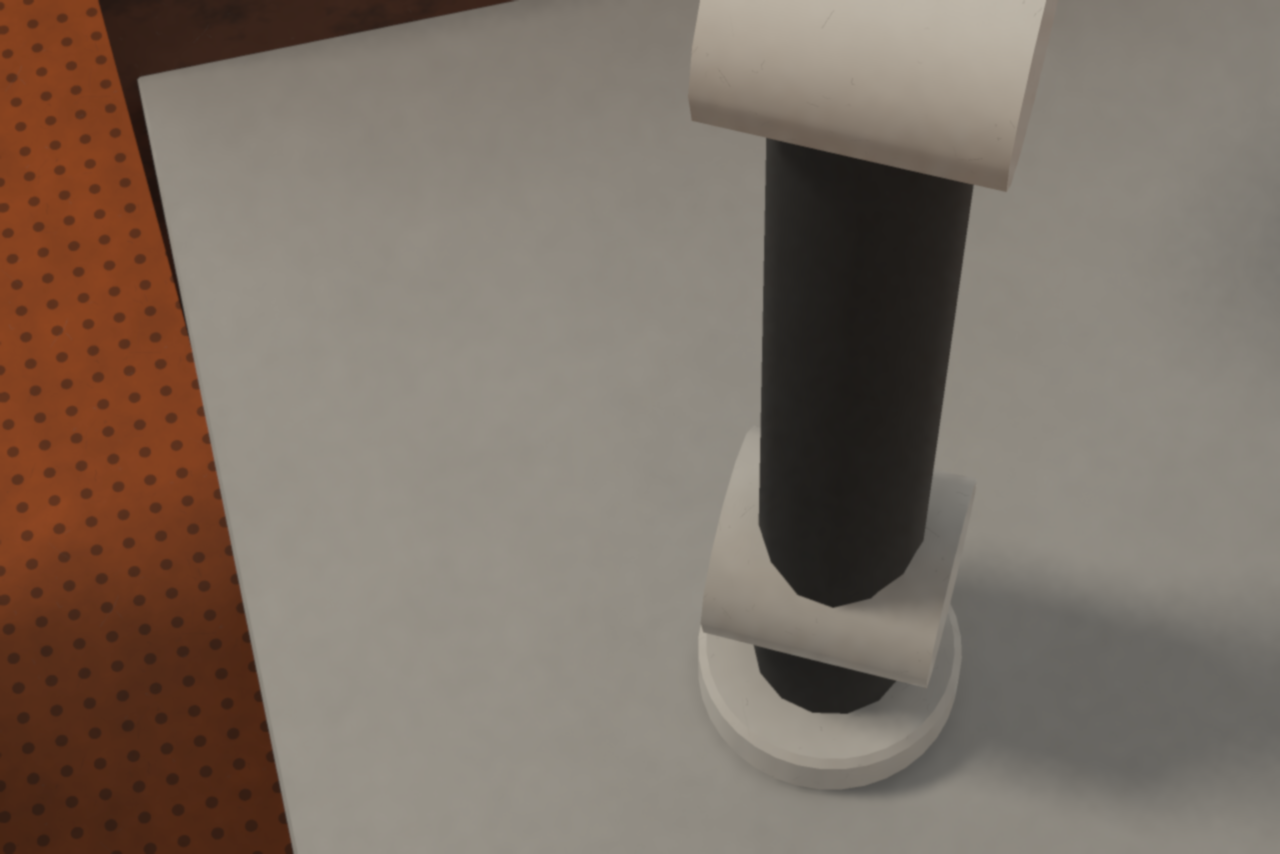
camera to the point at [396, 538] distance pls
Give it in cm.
It's about 169 cm away.

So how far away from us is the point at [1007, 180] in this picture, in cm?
About 107 cm.

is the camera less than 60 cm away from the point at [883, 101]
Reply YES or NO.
NO

